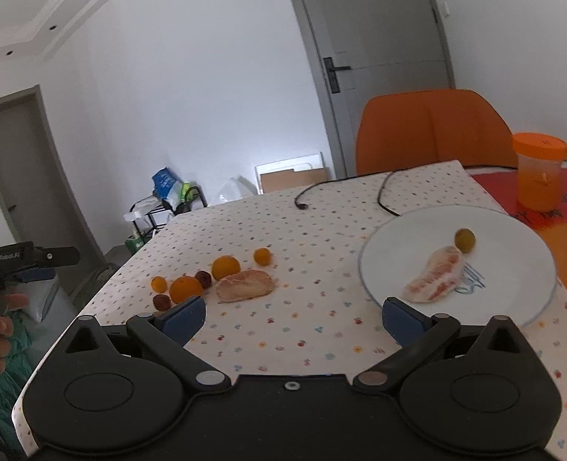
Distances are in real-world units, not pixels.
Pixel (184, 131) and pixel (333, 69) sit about 111.4 centimetres from each other.
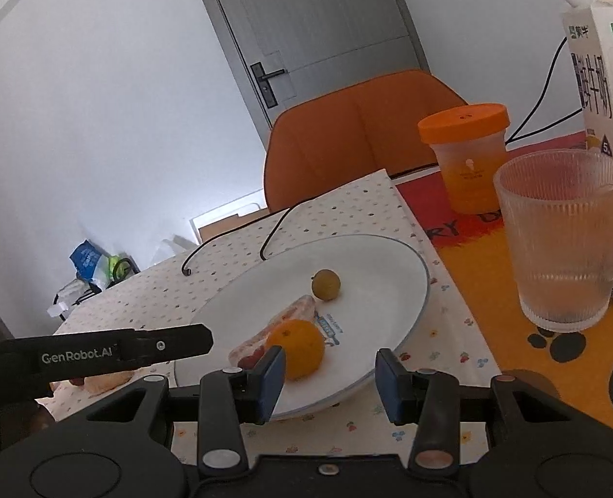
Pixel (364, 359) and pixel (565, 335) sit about 13.8 centimetres from each other.
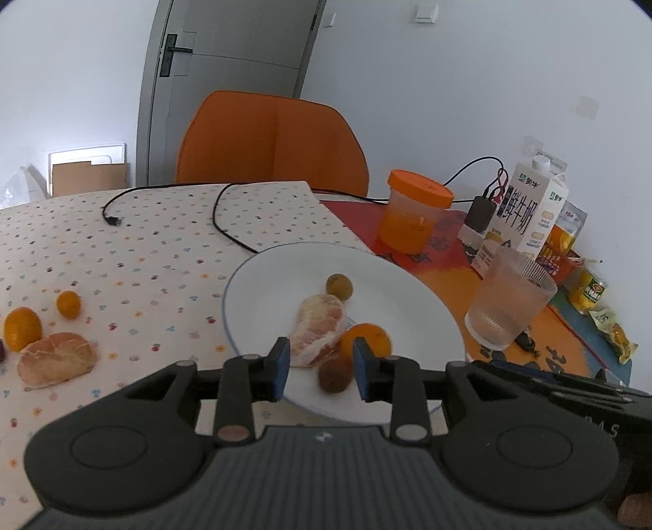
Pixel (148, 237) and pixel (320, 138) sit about 54.2 centimetres from each other.
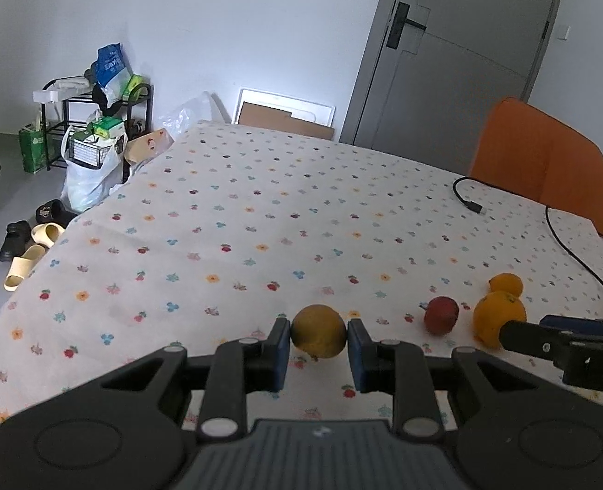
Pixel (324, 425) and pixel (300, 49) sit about 164.5 centimetres from each other.
